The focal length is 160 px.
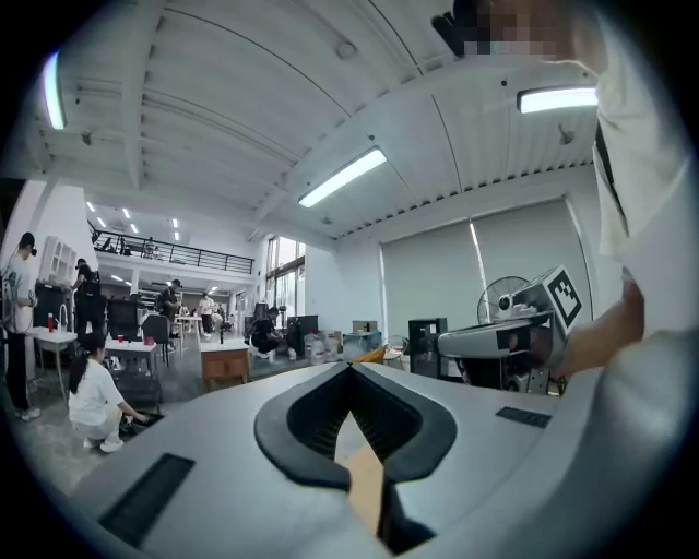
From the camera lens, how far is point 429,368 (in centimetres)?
191.6

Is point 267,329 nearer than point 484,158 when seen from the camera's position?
No

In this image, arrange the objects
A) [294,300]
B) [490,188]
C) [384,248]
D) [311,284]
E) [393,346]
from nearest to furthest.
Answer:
[490,188], [393,346], [384,248], [311,284], [294,300]

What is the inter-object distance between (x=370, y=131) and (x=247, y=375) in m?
3.61

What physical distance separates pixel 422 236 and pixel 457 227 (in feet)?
2.39

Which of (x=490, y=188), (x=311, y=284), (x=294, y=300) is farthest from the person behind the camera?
(x=294, y=300)

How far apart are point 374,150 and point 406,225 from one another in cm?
211.2

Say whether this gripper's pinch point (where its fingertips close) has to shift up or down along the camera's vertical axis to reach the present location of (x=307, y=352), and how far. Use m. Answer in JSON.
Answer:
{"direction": "down", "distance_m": 1.726}

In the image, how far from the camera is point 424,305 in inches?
121.27

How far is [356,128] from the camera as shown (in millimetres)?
1384

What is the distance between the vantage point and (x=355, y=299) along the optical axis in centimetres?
398.1

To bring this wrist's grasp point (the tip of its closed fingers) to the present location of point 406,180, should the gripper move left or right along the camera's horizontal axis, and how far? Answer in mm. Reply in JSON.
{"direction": "right", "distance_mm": 786}

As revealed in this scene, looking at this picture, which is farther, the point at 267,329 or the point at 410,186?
the point at 267,329

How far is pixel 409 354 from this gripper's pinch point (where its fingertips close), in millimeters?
3259

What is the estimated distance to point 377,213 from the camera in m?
3.23

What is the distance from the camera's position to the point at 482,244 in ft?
8.27

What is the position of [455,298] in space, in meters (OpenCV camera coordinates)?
(1.853, 0.389, 2.726)

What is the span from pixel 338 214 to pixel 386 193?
3.581ft

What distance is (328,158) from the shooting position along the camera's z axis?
1807 mm

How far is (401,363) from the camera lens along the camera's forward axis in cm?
283.3

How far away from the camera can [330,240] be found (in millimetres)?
4415

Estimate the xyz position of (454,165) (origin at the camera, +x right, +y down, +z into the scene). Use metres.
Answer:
(1.407, -1.589, 1.836)

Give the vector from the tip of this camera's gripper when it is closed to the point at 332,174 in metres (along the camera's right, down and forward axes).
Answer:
(-0.267, -1.240, 1.574)

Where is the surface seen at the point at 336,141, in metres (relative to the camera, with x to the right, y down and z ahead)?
(-0.203, -1.514, 1.504)

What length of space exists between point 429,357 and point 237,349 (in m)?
2.68

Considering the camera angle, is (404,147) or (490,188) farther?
(490,188)

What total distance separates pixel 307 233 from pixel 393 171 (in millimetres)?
2463
